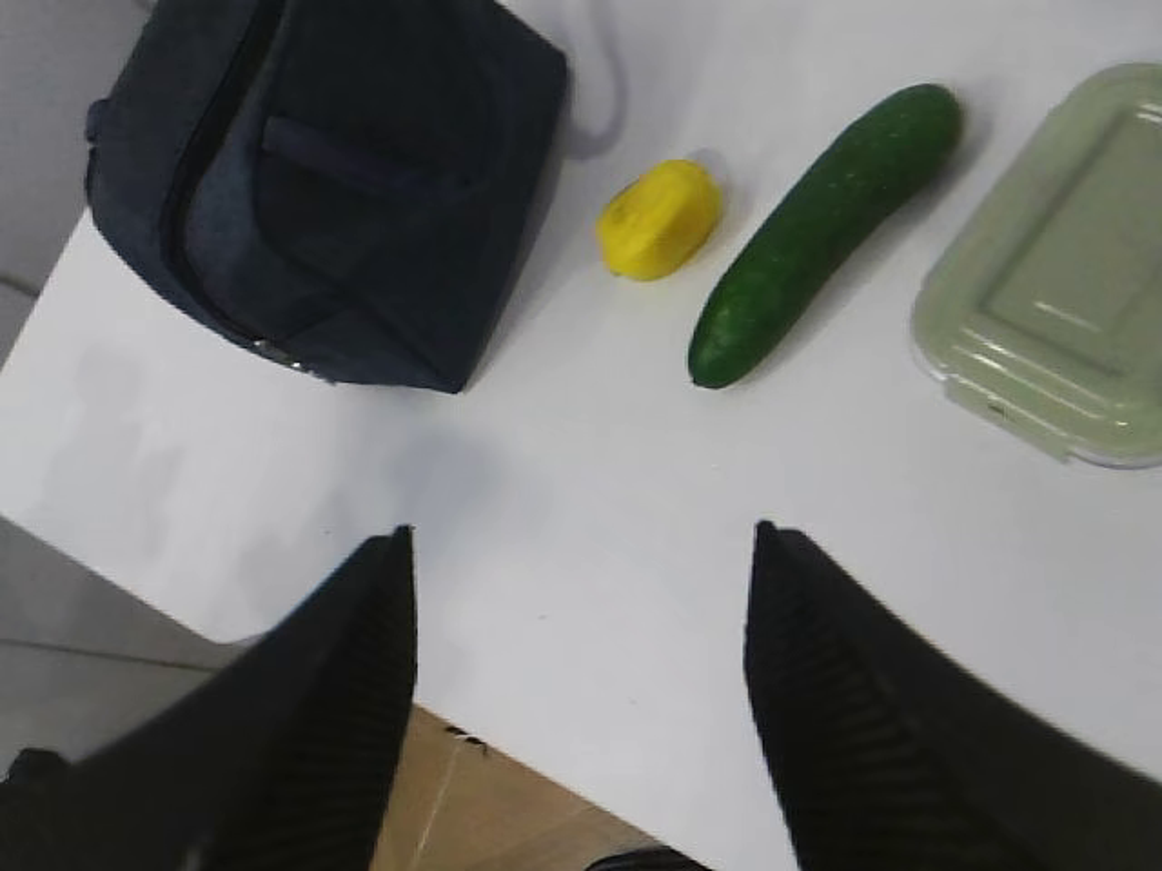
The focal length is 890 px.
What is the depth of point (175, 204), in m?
0.390
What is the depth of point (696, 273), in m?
0.468
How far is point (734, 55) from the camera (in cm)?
50.7
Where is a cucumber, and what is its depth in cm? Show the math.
Position in the image: (897, 146)
Endpoints: (688, 368), (947, 91)
Size in the image = √((947 − 688)² + (368 − 91)²) = 379 px
Physical size ≈ 16.9 cm
Distance = focal length × physical size / size in the image = 890 × 16.9 / 379 = 39.7 cm
